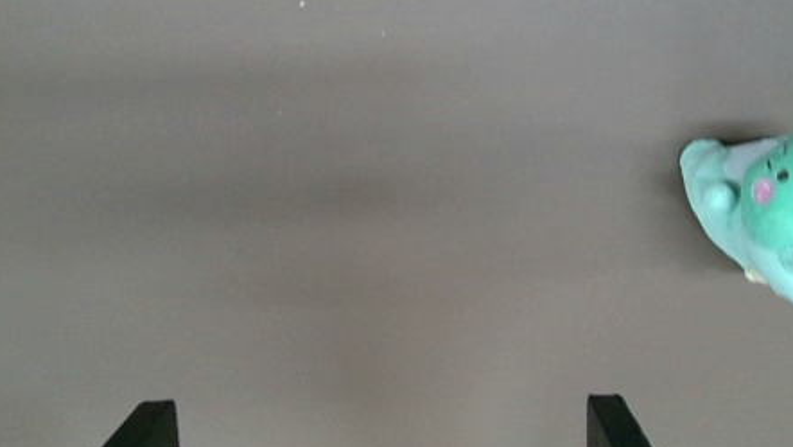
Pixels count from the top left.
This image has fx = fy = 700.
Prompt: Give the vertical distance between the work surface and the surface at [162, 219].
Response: 0.0 cm

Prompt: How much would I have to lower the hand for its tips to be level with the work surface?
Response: 45.4 cm

